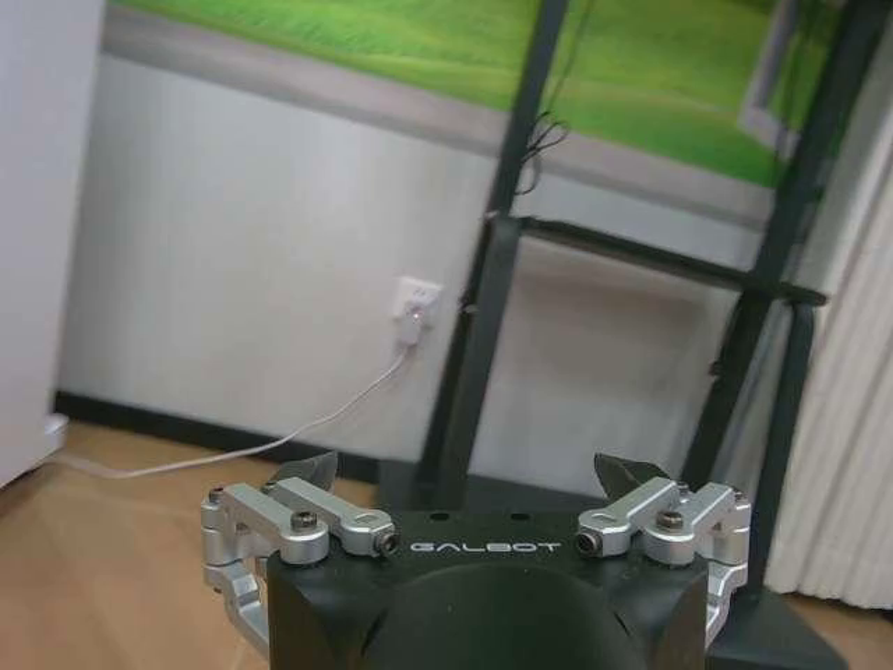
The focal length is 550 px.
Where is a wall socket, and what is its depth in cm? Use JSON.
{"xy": [416, 293], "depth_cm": 107.3}
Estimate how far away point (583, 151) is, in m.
1.050
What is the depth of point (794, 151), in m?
0.982
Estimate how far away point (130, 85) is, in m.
0.975
